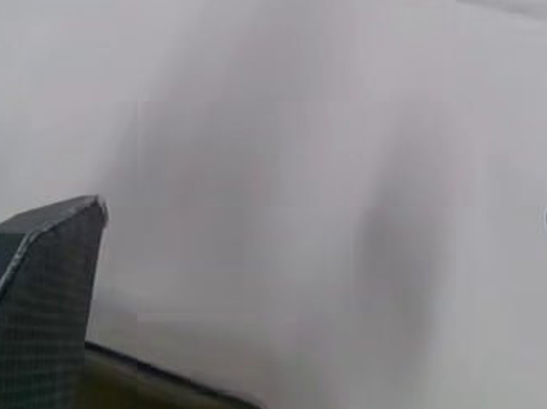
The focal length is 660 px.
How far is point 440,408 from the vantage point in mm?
173

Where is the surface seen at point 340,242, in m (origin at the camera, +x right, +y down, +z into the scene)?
(0.020, 0.011, 0.200)

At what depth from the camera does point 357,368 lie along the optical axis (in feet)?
0.597

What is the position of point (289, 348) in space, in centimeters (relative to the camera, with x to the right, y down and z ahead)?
(0.4, 4.0, 18.5)

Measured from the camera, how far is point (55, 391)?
78 mm

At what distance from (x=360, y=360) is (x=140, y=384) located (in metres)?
0.060

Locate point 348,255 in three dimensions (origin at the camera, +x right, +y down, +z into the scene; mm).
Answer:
(22, 15, 198)

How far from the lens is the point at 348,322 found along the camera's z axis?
0.189m

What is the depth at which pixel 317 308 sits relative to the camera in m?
0.191

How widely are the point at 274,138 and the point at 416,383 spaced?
8.9 cm

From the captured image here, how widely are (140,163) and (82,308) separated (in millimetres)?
129

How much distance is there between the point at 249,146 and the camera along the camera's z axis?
21.7 cm

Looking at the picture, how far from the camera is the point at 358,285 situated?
0.635 ft

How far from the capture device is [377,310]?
0.190m

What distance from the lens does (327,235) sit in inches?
7.93
